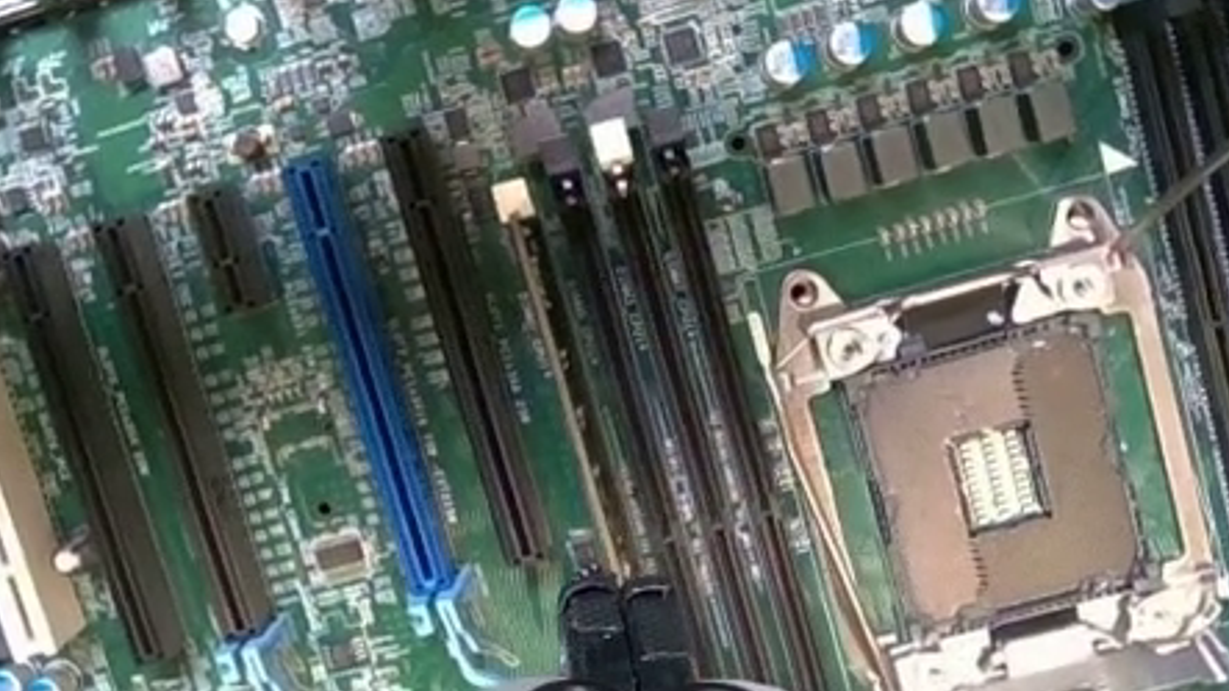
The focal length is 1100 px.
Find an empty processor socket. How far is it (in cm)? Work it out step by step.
Position in the image: (997, 456)
Edges: (820, 521), (1183, 427)
Size in pixels = √((1183 - 820)² + (521 - 427)²) = 375 px
True size ≈ 7.5 cm
Depth = focal length · true size / size in pixels = 1100 · 7.5 / 375 = 22.0 cm
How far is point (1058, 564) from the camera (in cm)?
22.0
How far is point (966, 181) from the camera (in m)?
0.21
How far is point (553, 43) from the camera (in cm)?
21.7
